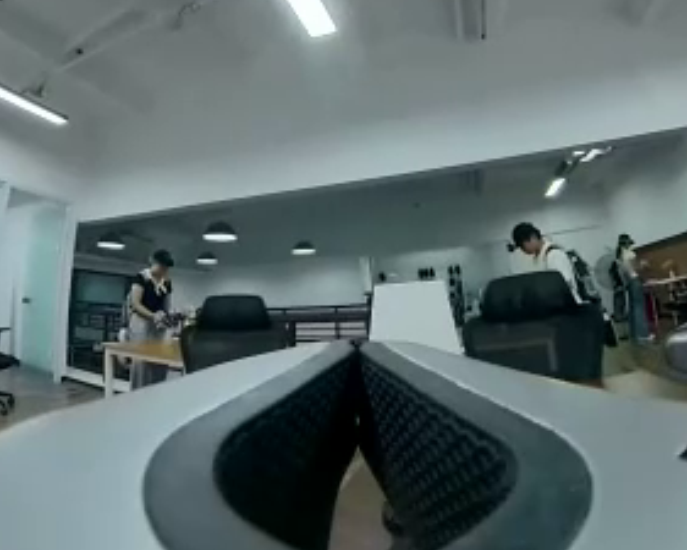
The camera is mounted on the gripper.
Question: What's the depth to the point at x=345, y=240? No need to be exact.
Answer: 558 centimetres

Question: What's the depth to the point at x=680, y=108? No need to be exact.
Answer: 227 centimetres

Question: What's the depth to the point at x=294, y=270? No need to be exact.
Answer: 574 centimetres

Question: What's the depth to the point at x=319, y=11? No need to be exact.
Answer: 185 centimetres

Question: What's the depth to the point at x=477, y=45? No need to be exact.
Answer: 287 centimetres

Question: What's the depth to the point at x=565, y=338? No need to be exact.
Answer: 123 centimetres

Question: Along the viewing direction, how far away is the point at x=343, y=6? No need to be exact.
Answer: 275 centimetres

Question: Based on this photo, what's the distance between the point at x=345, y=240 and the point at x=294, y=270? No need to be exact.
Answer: 91 centimetres

